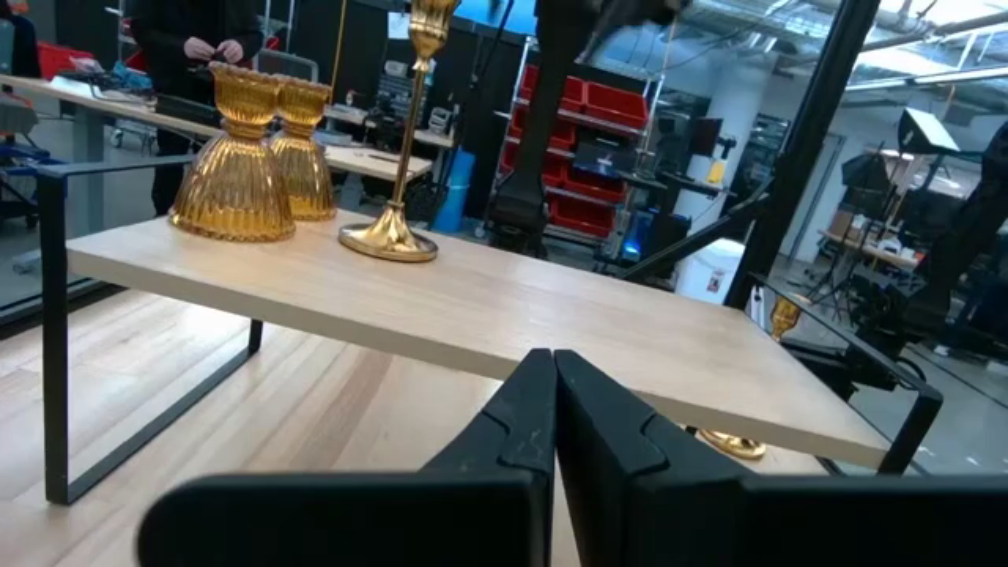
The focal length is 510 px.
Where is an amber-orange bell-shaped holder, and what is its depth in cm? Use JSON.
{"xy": [232, 205], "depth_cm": 28.5}
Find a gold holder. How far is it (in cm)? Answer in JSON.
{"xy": [303, 167], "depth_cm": 35.5}
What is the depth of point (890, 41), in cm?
349.6
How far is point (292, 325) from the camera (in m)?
0.229
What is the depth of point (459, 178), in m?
4.363
